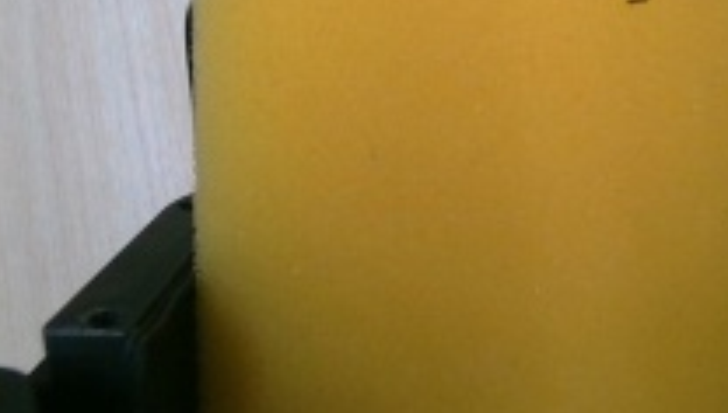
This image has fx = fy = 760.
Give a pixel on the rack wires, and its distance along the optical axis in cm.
Can't see any rack wires.

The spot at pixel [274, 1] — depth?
Roughly 6.3 centimeters.

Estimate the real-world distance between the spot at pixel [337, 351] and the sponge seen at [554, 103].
Roughly 2.6 centimeters.

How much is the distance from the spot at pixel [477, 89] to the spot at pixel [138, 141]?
Roughly 12.8 centimeters.

